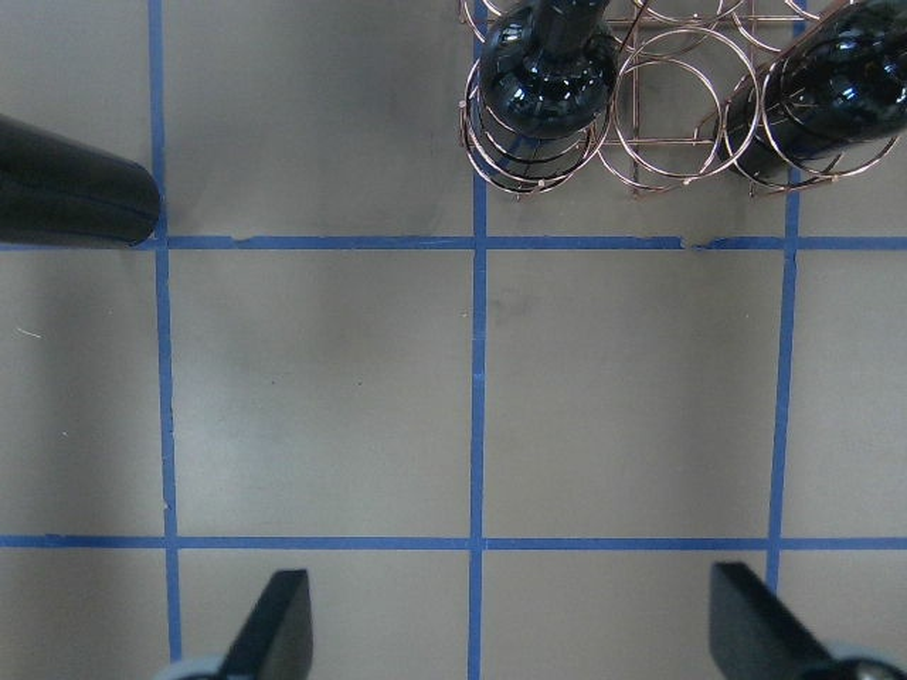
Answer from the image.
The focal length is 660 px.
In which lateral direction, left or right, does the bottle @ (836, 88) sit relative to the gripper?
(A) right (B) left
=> (A)
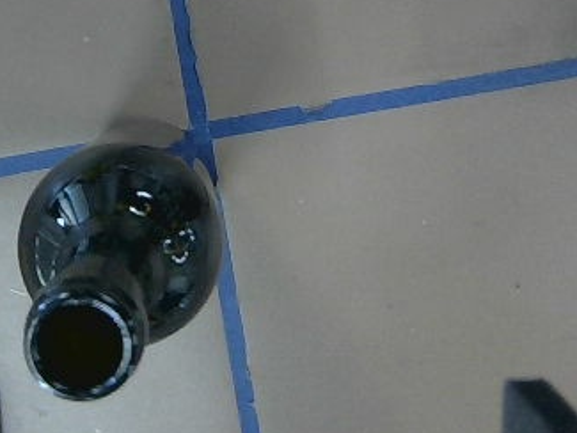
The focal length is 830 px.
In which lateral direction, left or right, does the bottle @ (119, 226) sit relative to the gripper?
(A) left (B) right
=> (A)
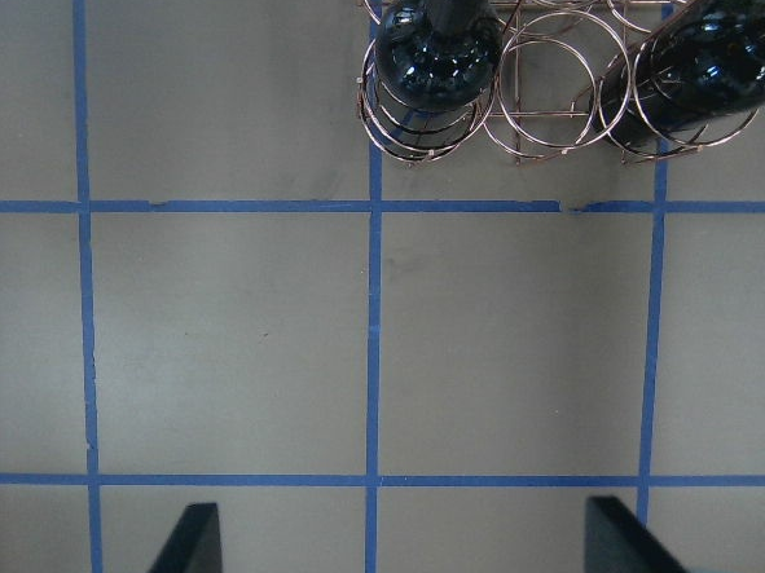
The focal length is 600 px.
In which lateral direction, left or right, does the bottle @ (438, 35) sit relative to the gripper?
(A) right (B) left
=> (A)
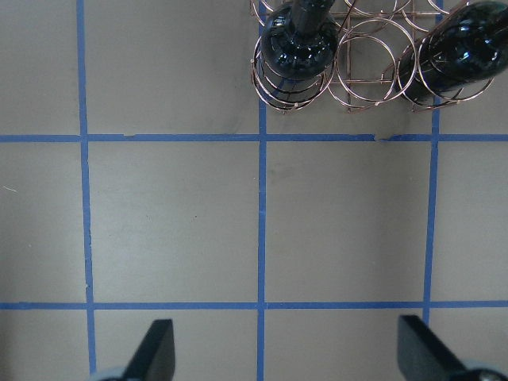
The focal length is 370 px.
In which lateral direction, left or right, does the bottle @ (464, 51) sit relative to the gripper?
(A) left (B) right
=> (B)
